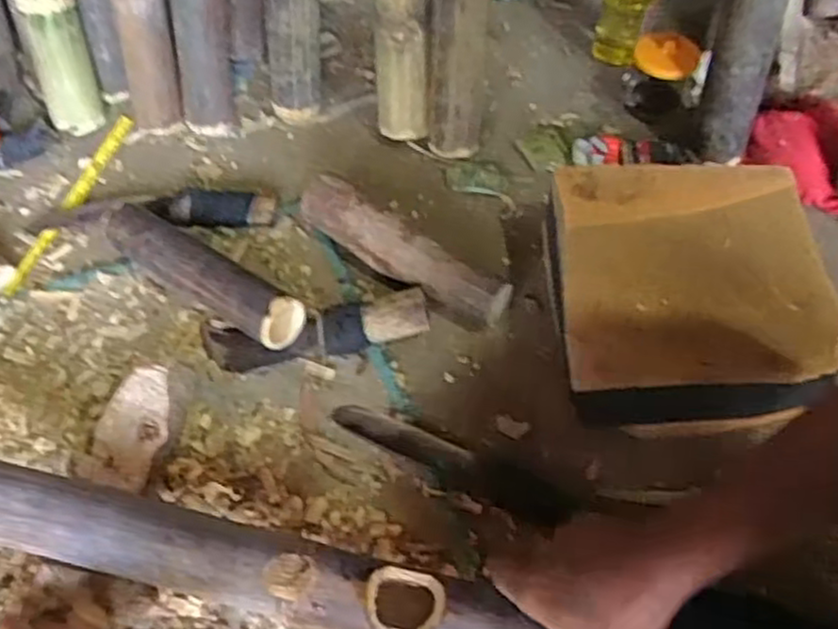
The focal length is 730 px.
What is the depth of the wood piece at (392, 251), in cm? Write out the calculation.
Opposite edges: (302, 192), (501, 317)
Real span: about 25.3 cm
Apparent span = sqrt((501 - 302)^2 + (317 - 192)^2) = 235 px
Distance from the camera = focal length * real span / apparent span = 730 * 25.3 / 235 = 78.6 cm
